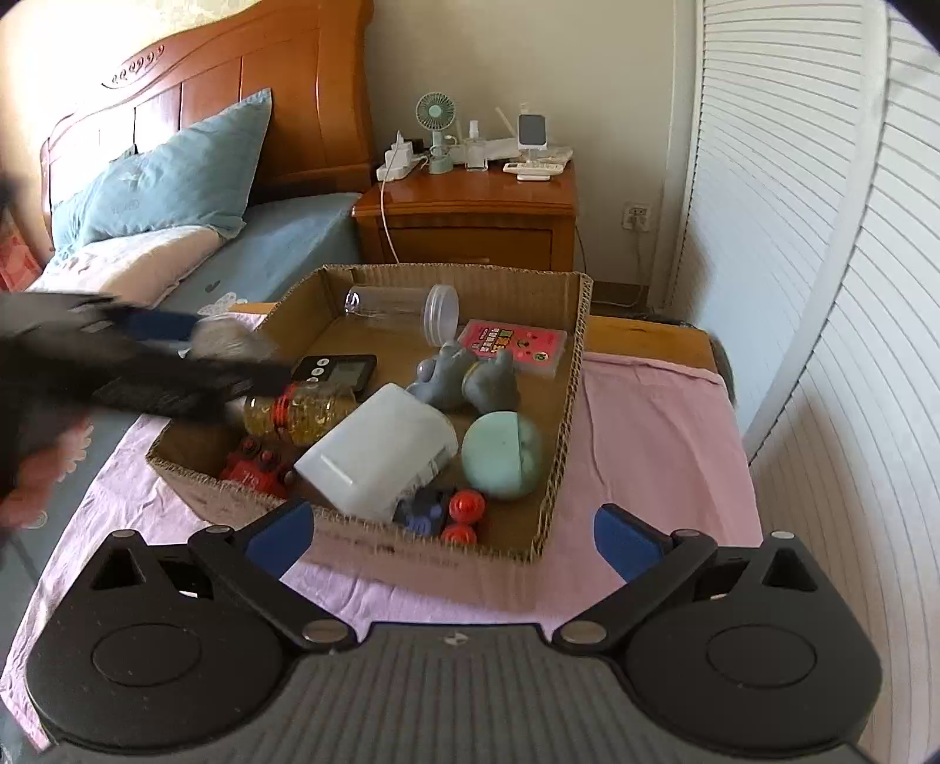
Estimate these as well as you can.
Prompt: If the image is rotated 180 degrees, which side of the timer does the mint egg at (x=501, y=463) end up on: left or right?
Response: left

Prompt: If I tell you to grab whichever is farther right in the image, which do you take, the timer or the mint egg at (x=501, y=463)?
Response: the mint egg

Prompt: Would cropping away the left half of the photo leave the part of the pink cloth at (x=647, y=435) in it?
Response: yes

